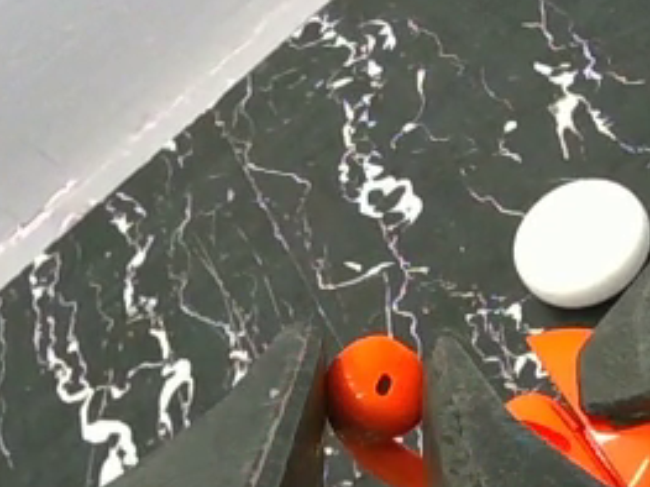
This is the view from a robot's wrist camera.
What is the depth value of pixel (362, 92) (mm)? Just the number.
497

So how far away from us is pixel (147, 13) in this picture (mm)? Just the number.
576

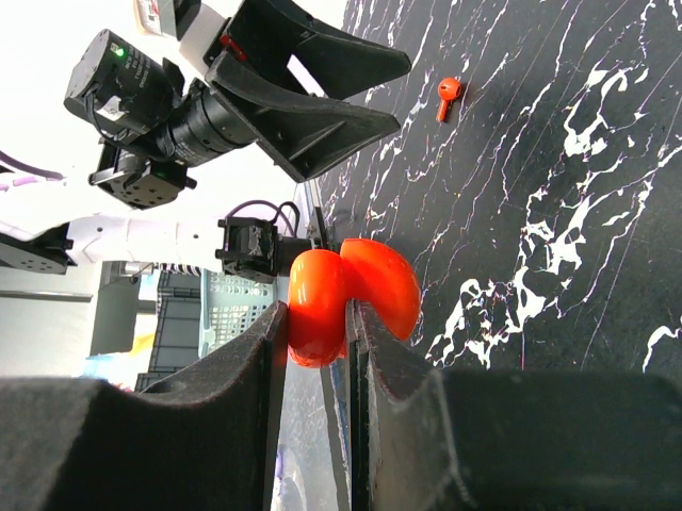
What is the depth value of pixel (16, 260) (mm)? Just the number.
506

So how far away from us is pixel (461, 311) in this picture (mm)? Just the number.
276

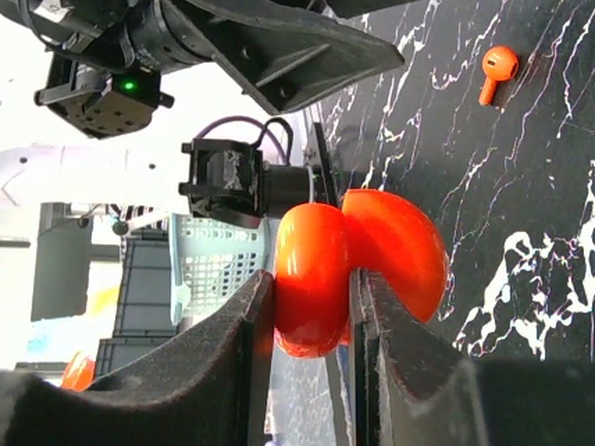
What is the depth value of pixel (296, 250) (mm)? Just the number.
139

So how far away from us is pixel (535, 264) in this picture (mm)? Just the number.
226

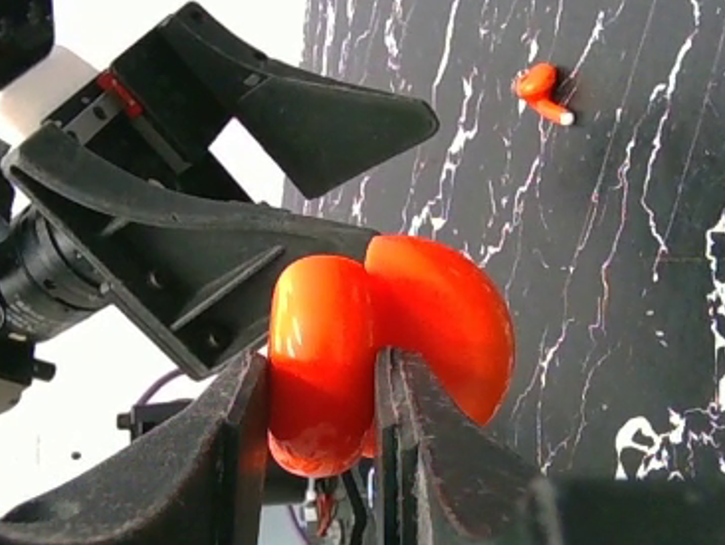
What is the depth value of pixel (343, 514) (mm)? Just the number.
552

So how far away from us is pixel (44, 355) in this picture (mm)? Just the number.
859

